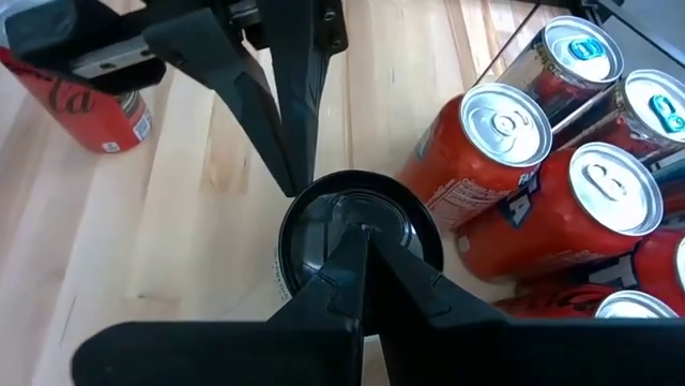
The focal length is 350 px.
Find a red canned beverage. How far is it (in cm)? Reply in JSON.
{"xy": [567, 65], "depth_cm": 20.0}
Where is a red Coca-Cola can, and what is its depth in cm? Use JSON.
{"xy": [591, 300], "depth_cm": 16.1}
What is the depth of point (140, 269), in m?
0.281
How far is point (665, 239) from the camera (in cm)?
18.3
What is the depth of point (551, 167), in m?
0.192
